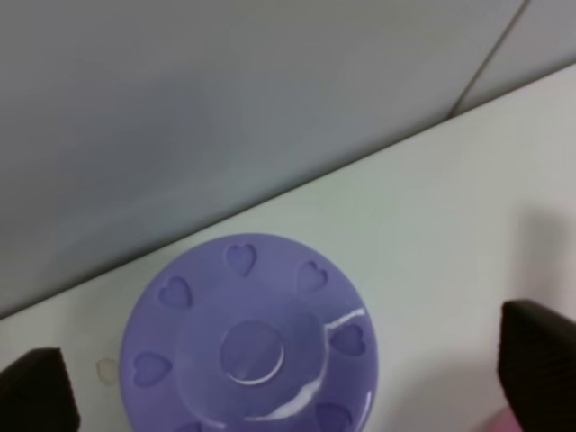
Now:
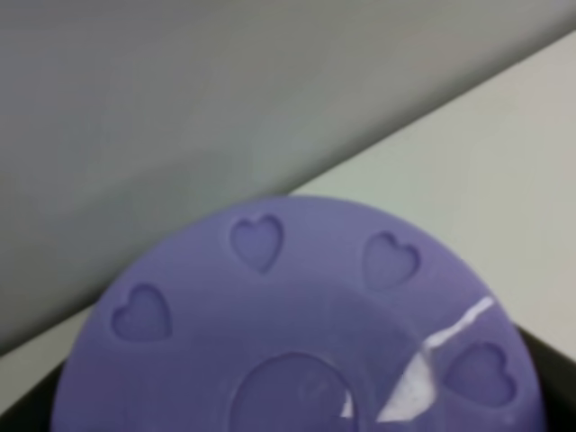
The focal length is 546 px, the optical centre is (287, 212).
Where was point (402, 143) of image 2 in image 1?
[309, 199]
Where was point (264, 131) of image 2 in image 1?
[219, 184]
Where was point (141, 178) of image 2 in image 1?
[137, 210]
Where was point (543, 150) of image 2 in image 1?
[395, 216]
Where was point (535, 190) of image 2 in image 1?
[385, 242]
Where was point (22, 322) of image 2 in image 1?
[42, 290]
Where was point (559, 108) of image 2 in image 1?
[412, 189]
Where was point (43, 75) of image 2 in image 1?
[98, 165]
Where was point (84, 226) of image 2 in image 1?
[95, 235]
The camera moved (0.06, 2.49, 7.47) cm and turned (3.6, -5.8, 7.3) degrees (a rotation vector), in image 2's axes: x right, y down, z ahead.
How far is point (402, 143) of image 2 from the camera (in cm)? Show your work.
In image 1: (309, 199)
Lens distortion: small
With the camera's turn undone = (309, 199) rotated by (-3.6, 5.8, -7.3) degrees = (365, 227)
Shift in y = 227 - 143 = 84 px
Pixels from centre = 227 - 212 = 15 px
Depth = (focal length × move down - pixels from centre × move ahead) / shift = (546 × 2.49 - 15 × 7.47) / 84 = (1359.54 - 112.05) / 84 = 1247.49 / 84 = 14.9 cm
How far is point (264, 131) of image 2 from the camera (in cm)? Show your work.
In image 1: (219, 184)
Lens distortion: small
With the camera's turn undone = (219, 184) rotated by (-3.6, 5.8, -7.3) degrees = (274, 224)
Shift in y = 224 - 131 = 93 px
Pixels from centre = 224 - 212 = 12 px
Depth = (focal length × move down - pixels from centre × move ahead) / shift = (546 × 2.49 - 12 × 7.47) / 93 = (1359.54 - 89.64) / 93 = 1269.9 / 93 = 13.7 cm
